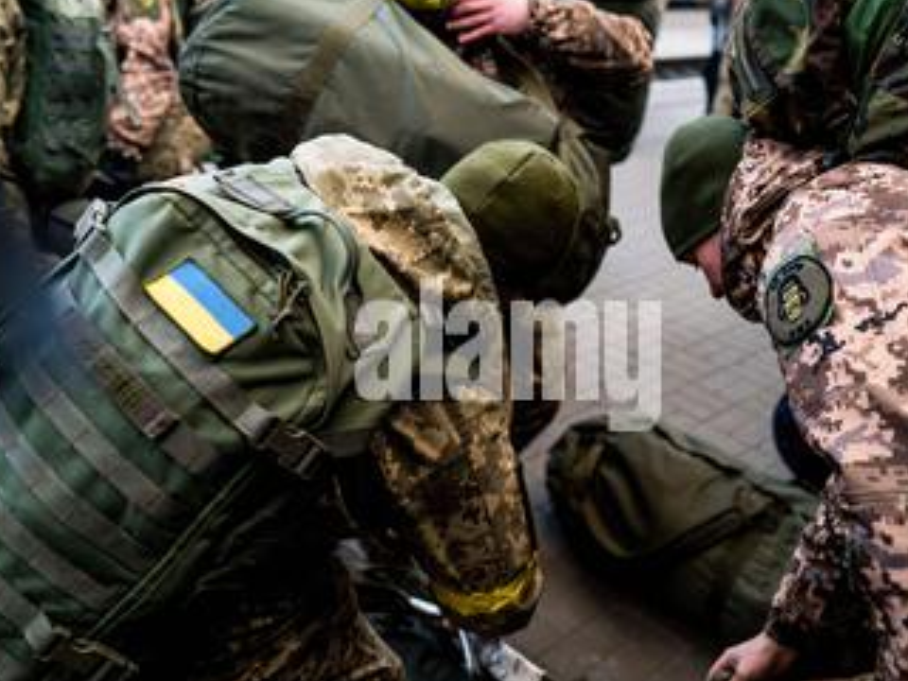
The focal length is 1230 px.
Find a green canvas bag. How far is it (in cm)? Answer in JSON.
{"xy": [373, 89], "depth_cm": 195.0}
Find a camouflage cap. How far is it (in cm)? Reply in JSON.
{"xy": [517, 208], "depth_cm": 161.1}
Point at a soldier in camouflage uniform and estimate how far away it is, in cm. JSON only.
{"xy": [398, 495], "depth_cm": 144.8}
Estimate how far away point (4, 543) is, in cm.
130.8
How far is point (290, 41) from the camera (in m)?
1.939
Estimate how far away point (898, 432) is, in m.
1.287
